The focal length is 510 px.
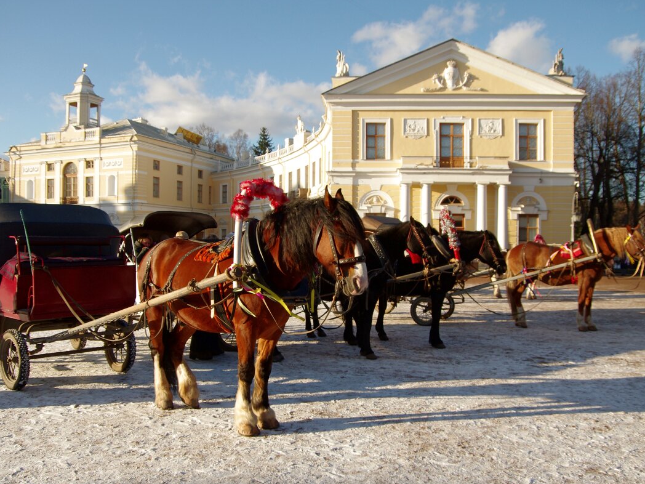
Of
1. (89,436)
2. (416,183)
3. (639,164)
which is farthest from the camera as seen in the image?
(639,164)

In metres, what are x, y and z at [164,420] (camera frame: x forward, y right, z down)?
(4.63, -1.46, 1.65)

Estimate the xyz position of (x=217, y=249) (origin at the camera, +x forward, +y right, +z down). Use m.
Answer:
(4.82, -1.01, 0.07)

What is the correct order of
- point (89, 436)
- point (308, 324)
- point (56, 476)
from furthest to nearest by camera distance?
point (308, 324) → point (89, 436) → point (56, 476)

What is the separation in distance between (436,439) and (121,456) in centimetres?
253

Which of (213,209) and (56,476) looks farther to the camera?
(213,209)

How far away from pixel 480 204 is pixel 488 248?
17.6 meters

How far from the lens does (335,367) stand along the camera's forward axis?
22.6 feet

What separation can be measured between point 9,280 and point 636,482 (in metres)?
6.10

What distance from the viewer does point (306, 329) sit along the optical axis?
9735mm

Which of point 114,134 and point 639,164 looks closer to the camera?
point 639,164

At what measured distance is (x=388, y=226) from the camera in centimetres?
893

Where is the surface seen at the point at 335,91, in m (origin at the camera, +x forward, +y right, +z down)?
(26.33, 0.68, -7.84)

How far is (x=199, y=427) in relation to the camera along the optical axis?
4450mm

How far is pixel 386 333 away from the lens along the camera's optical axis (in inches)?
380

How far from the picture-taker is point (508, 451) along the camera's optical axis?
407cm

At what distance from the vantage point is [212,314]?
4521 mm

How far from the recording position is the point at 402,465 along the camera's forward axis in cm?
374

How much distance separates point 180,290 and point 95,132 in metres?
43.4

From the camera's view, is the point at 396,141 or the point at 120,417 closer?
the point at 120,417

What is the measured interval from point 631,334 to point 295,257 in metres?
8.44

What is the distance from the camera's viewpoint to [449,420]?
189 inches

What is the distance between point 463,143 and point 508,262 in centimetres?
1687
